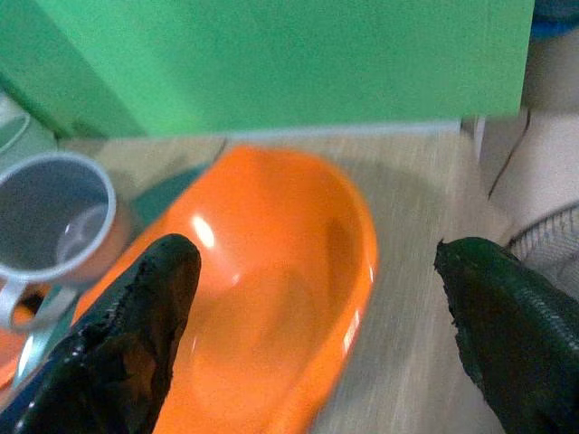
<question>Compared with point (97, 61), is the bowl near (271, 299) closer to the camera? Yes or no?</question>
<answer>yes</answer>
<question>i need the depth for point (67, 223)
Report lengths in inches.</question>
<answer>Its depth is about 11.0 in.</answer>
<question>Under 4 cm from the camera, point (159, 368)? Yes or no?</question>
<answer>no</answer>
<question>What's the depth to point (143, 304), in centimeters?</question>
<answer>Somewhere near 6.9 cm.</answer>
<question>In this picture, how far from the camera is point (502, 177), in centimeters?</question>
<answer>94.2 cm, roughly.</answer>
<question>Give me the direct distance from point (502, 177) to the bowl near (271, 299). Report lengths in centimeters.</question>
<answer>Straight line: 92.0 cm.</answer>
